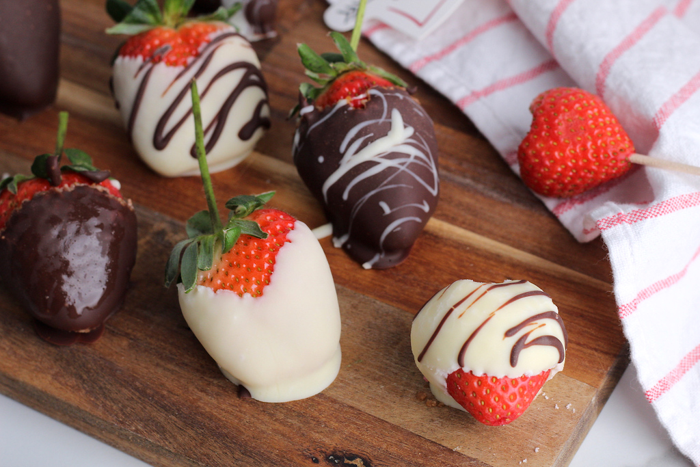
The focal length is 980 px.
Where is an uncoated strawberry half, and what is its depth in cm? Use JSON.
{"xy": [573, 143], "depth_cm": 27.7}
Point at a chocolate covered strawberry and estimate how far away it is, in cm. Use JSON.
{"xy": [258, 296], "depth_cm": 24.2}
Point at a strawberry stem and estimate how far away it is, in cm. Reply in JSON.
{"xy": [203, 161], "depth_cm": 24.9}
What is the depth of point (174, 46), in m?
0.29
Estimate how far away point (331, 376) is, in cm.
25.7
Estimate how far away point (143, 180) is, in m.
0.30
